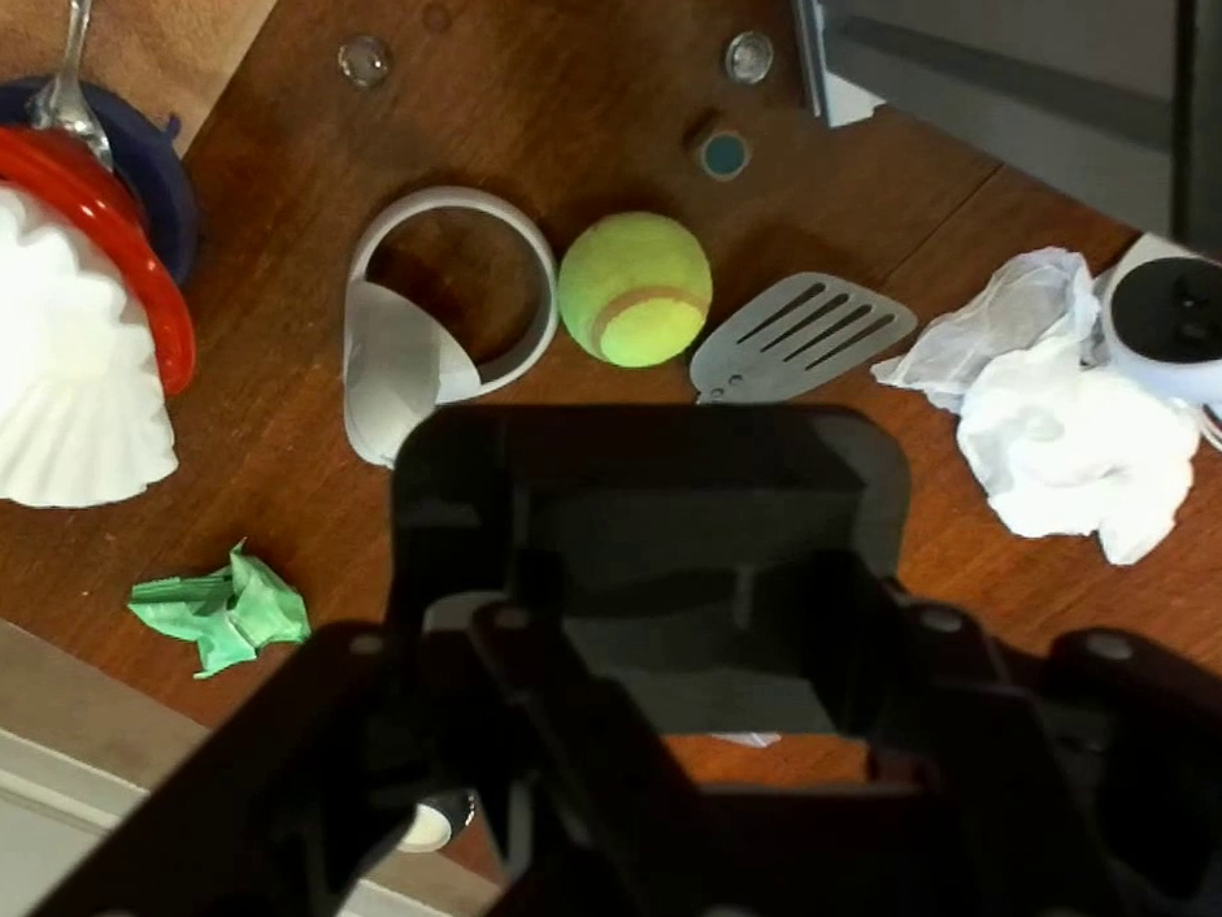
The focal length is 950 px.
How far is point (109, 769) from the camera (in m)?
1.74
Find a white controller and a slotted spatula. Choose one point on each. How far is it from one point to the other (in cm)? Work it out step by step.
White controller: pixel (390, 369), depth ≈ 36.0 cm
Slotted spatula: pixel (803, 340), depth ≈ 42.0 cm
Gap in the image plane ≈ 17.7 cm
Depth gap = 42.0 - 36.0 = 6.0 cm
Distance = √(gap in the image plane² + depth gap²) = √(17.7² + 6.0²) = 18.7 cm
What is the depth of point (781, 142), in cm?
40.1
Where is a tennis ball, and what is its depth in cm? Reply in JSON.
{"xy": [635, 287], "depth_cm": 36.2}
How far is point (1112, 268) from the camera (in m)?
0.42
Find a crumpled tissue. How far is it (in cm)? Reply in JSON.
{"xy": [1069, 443], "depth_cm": 43.1}
